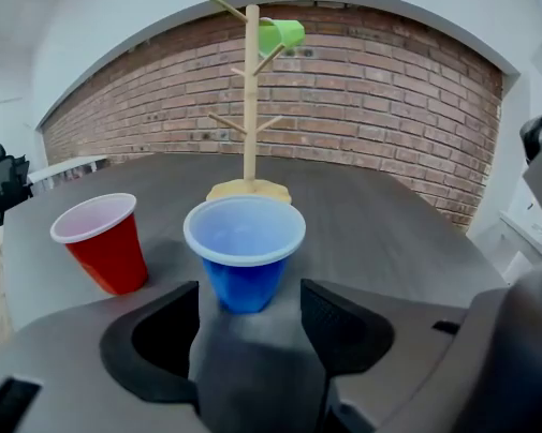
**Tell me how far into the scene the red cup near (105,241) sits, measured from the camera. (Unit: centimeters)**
Around 8 cm

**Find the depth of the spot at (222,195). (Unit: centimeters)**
Around 28 cm

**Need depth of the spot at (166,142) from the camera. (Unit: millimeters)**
Around 746 mm

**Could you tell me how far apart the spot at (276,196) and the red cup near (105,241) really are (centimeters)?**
Around 25 cm

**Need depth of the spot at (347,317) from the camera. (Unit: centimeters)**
Around 6 cm

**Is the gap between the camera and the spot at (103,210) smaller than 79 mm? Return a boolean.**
False

